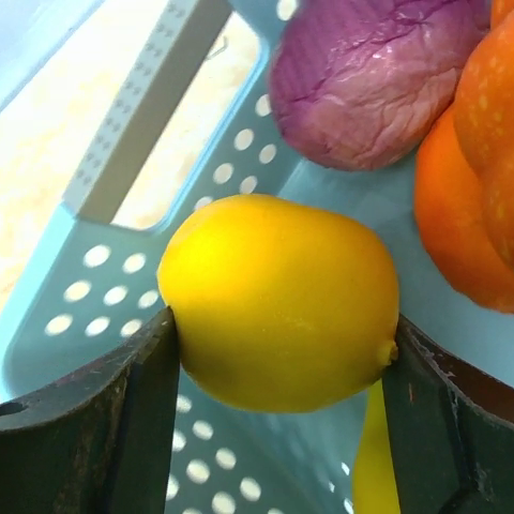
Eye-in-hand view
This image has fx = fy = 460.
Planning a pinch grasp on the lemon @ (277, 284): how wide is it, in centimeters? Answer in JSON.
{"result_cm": 6.5}
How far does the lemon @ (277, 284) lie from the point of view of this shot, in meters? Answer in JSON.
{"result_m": 0.117}
